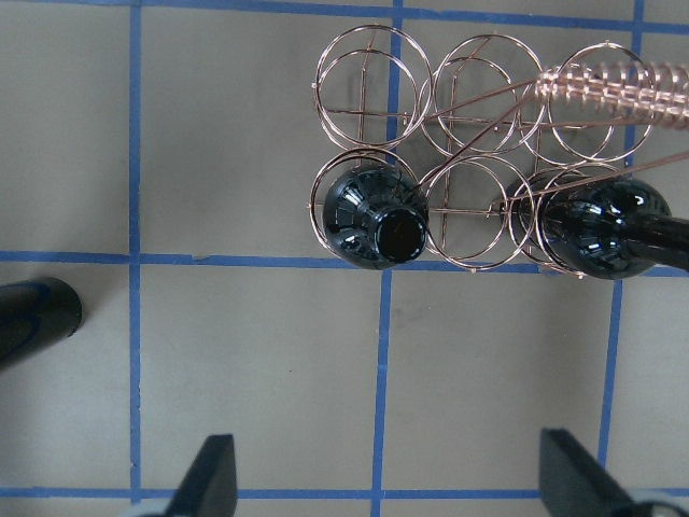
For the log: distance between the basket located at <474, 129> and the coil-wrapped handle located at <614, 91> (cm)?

32.3 cm

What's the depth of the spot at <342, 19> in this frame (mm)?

463 mm

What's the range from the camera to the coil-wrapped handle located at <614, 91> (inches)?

6.6 in

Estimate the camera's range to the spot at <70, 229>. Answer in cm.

47.0 cm

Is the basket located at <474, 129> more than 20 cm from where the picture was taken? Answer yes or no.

Yes

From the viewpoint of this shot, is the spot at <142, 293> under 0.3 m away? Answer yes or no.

No

